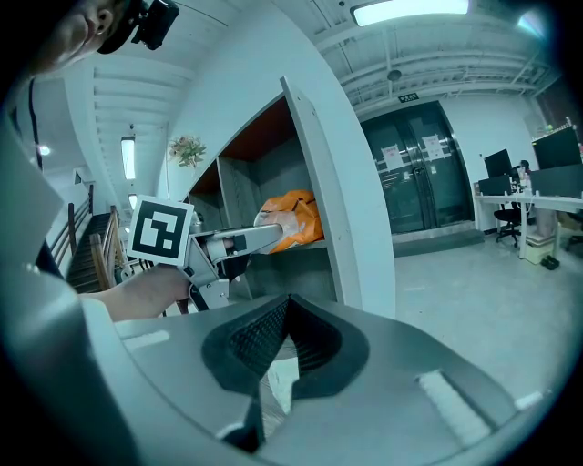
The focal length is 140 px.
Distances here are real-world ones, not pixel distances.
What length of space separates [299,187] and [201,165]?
1.791ft

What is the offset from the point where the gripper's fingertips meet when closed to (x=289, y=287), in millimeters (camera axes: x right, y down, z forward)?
(-3, 127, 308)

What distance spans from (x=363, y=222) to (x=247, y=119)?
49.9cm

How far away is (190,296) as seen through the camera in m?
0.15

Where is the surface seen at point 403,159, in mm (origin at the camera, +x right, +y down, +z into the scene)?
(1963, -1253, 1902)

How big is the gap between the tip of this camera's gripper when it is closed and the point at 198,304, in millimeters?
138

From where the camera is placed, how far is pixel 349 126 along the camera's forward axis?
245 mm

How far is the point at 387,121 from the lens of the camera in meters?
1.83

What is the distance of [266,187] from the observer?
407mm

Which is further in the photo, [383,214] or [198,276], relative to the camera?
[383,214]

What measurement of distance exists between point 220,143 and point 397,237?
9.919 feet

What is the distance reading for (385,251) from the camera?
0.836 ft

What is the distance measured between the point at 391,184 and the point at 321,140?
267.5cm

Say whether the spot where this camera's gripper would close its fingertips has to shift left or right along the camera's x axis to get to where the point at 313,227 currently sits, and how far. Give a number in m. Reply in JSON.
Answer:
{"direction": "right", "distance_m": 0.040}

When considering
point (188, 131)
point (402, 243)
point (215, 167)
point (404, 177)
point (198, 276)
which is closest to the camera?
point (198, 276)

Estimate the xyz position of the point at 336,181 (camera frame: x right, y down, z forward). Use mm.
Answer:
(90, -99, 266)

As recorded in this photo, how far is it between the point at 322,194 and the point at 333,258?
0.10 meters

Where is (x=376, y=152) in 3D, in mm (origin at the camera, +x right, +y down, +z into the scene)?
(1559, -1442, 2125)

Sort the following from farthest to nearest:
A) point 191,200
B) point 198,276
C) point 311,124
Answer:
point 191,200
point 311,124
point 198,276

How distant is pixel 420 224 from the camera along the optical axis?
6.603 ft

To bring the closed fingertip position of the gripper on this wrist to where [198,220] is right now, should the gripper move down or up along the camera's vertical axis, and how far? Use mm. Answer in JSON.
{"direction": "up", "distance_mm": 66}

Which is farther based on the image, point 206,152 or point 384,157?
point 384,157

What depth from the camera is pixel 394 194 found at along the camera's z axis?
216.1 cm

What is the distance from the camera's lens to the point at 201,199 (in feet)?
1.77

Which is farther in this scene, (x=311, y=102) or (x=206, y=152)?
(x=206, y=152)

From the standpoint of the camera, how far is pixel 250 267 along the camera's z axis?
0.36 metres

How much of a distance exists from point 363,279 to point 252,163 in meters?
0.46
